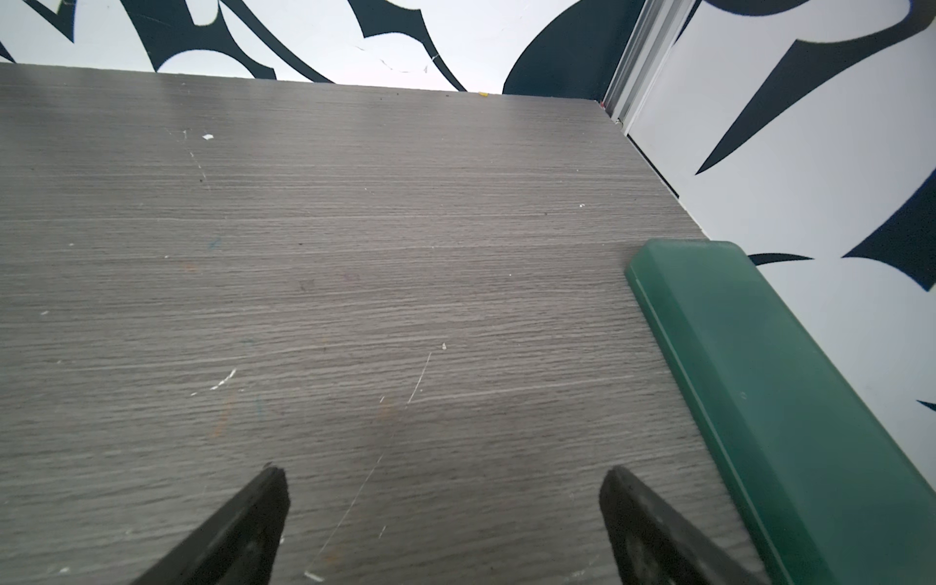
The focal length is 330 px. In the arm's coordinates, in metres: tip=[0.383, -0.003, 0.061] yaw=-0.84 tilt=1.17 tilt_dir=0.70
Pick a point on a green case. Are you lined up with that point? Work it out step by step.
Green case: at (760, 380)
Where the gripper would land if lowered vertically: (433, 515)
Error right in the image: about 0.157 m
Error up in the image: about 0.049 m
Image right, in the arm's axes = (cos(yaw), sin(yaw)) = (cos(-0.84), sin(-0.84)) = (0.667, -0.745)
Image up, in the arm's axes = (-sin(yaw), cos(yaw)) = (0.745, 0.667)
Move = error right * image right + error up * image up = 0.157 * (0.667, -0.745) + 0.049 * (0.745, 0.667) = (0.141, -0.084) m
Target = tip + move = (0.383, -0.003) + (0.141, -0.084) = (0.524, -0.087) m
Distance to move = sqrt(0.141^2 + (-0.084)^2) = 0.164 m
Lined up (within 0.02 m)? 0.164 >= 0.02, so no
